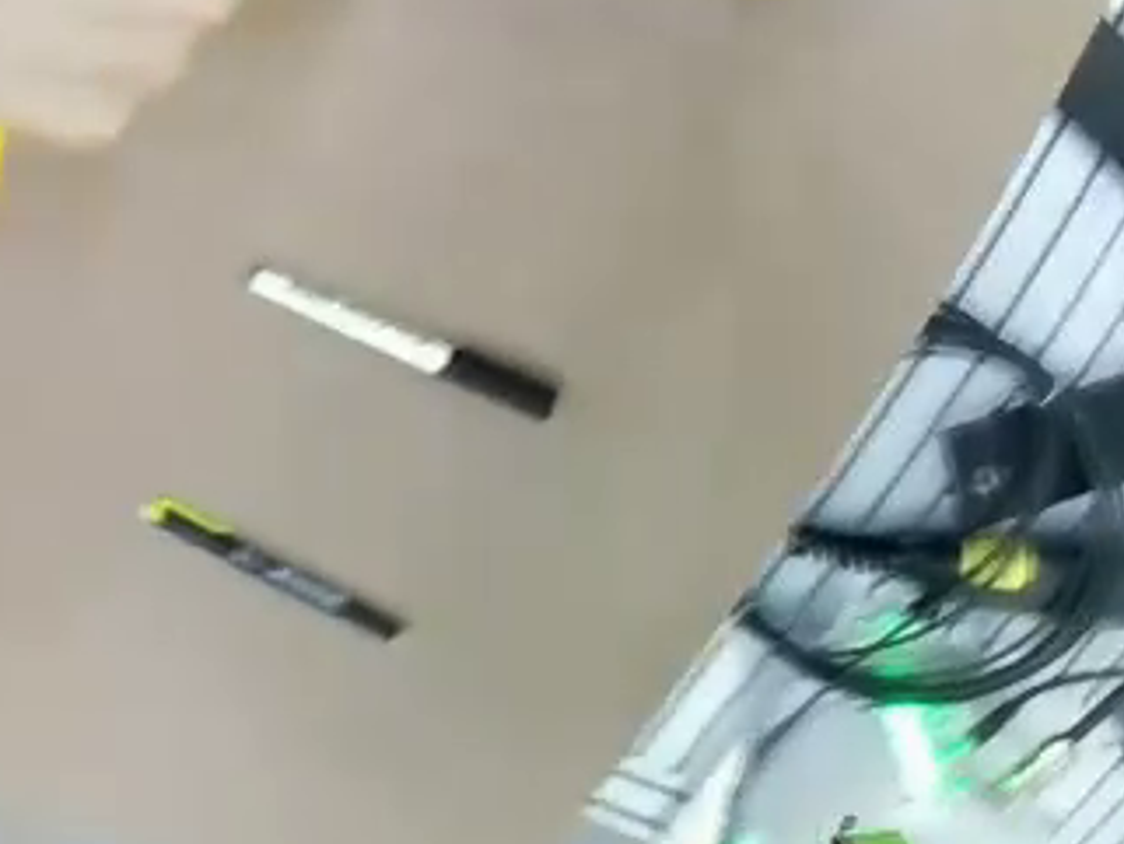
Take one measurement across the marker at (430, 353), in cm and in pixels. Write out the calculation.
Actual span ≈ 13.4 cm
Edges: (251, 281), (553, 402)
Span in pixels = √((553 − 251)² + (402 − 281)²) = 325 px
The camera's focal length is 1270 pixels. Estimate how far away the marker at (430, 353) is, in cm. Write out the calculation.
Depth = focal length × actual span ÷ span in pixels = 1270 × 13.4 ÷ 325 = 52.4 cm
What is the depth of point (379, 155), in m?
0.486
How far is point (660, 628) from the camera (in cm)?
57.4
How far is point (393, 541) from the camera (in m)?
0.572
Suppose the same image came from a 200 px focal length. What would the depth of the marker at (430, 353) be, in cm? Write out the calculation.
Depth = focal length × actual span ÷ span in pixels = 200 × 13.4 ÷ 325 = 8.2 cm
